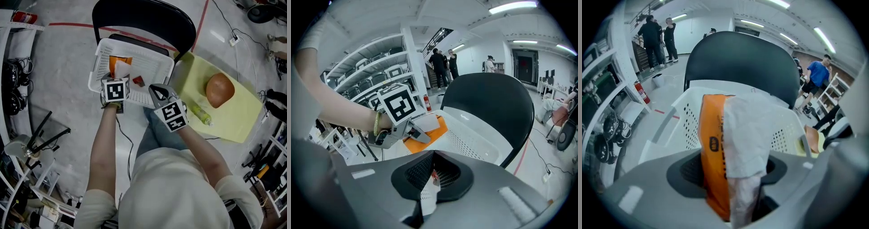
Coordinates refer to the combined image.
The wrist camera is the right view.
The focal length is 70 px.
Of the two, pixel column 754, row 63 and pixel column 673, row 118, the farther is pixel column 673, row 118.
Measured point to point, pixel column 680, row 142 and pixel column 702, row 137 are 5 in apart.
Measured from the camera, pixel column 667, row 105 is 34 in away.
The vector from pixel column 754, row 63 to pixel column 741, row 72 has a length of 2 in.
